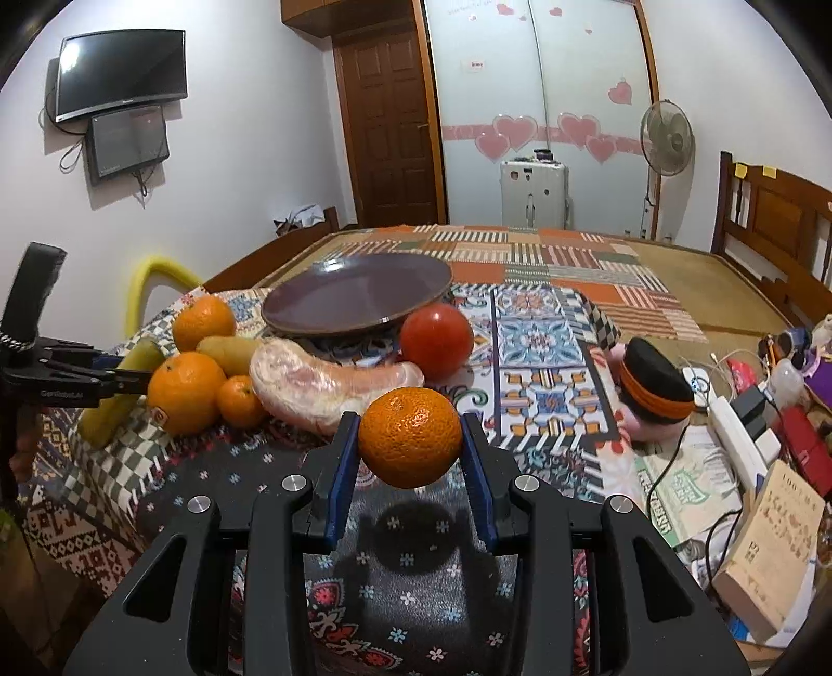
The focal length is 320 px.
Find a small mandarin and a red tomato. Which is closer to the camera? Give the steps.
Small mandarin: pixel (410, 437), depth ≈ 9.7 cm
Red tomato: pixel (437, 341), depth ≈ 19.3 cm
Depths: 9.7 < 19.3
Closer: small mandarin
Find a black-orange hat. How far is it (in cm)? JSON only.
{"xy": [655, 388], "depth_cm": 28.8}
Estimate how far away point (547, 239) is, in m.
1.062
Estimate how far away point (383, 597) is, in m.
0.099
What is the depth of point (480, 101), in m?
1.566
